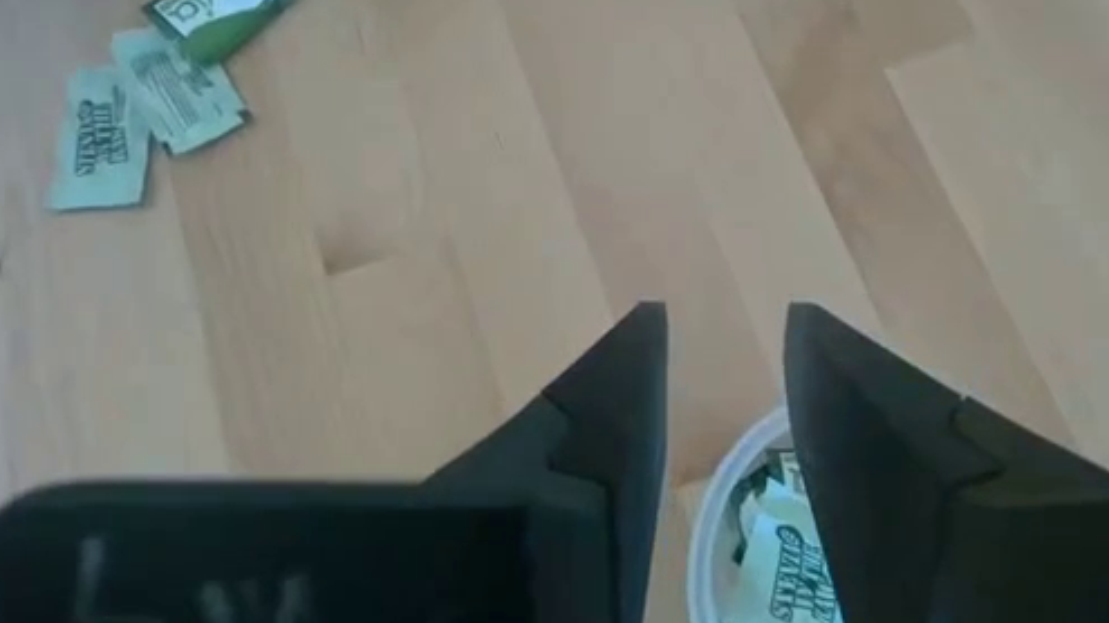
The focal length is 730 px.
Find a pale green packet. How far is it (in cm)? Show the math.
Position in the image: (99, 182)
Endpoints: (61, 135), (150, 148)
Size in the image = sqrt((150 - 61)^2 + (148 - 135)^2) = 90 px
Actual size: about 3.5 cm
Depth = focal length * actual size / size in the image = 730 * 3.5 / 90 = 28.4 cm
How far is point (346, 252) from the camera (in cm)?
26.7
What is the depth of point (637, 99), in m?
0.29
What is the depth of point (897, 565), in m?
0.07
